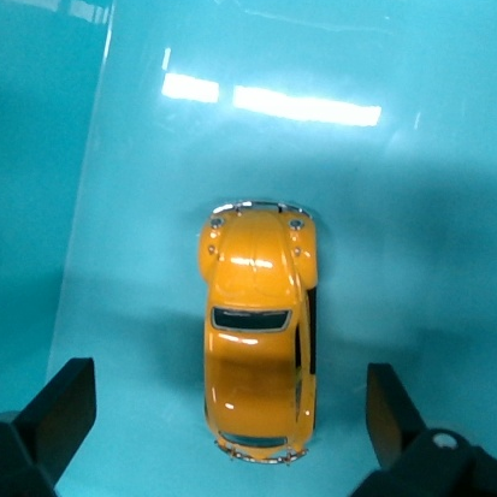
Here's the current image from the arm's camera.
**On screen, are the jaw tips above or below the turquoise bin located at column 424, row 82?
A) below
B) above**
A

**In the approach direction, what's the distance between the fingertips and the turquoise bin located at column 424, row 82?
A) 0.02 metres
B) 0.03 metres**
B

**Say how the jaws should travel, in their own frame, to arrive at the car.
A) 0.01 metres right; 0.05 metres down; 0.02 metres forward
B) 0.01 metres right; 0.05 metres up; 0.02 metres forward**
B

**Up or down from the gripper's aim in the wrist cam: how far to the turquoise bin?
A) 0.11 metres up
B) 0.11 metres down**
A

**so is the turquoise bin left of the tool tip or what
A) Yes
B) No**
B

